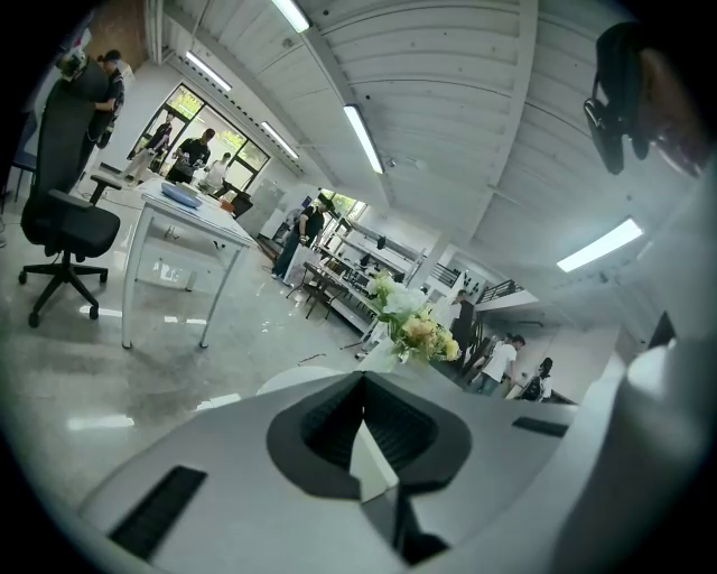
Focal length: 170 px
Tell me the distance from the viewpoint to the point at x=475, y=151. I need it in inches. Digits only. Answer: 54.1
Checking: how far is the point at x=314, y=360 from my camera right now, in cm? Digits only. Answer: 157.7
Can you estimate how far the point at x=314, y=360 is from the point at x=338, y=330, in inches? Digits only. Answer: 42.8
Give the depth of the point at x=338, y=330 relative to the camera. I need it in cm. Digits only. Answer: 265.6
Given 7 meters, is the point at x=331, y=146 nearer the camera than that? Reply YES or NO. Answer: YES.
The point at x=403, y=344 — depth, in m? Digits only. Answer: 0.357
